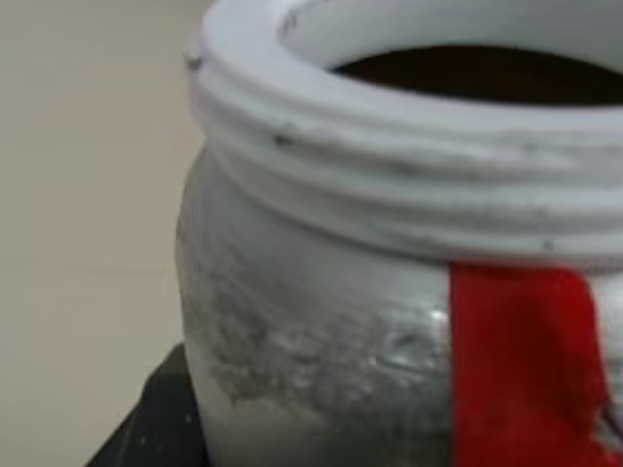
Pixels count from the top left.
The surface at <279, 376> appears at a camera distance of 2.2 in.
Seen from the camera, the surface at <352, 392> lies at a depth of 2.2 in.
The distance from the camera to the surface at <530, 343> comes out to 2.1 in.
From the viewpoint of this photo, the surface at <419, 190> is 2.0 in away.
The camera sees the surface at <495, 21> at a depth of 2.8 in.
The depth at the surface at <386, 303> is 2.1 in.
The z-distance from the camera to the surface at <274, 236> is 2.2 in.
